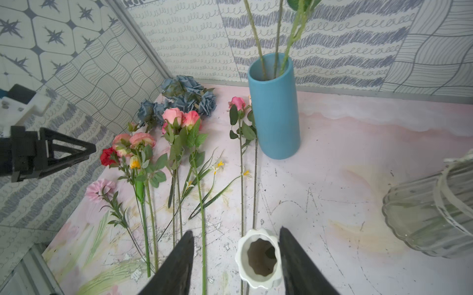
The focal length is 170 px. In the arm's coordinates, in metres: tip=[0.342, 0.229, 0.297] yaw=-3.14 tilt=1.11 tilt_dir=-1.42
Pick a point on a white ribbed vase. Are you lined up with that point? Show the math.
White ribbed vase: pixel (258, 257)
Where the gripper would land if lowered straight down: (265, 255)
Error right in the image ≈ -0.007 m
Error up in the image ≈ -0.002 m
Image right, in the arm's axes = (cos(yaw), sin(yaw)) = (cos(-3.14), sin(-3.14)) = (-1.000, -0.002)
Image up, in the arm's axes = (-sin(yaw), cos(yaw)) = (0.002, -1.000)
Move = error right × image right + error up × image up = -0.007 × (-1.000, -0.002) + (-0.002) × (0.002, -1.000) = (0.007, 0.002) m
Target = tip + move = (0.342, 0.229) + (0.007, 0.002) = (0.349, 0.231) m
Length of the move = √(0.007² + 0.002²) = 0.007 m
Lined up (within 0.02 m)? 0.007 < 0.02, so yes
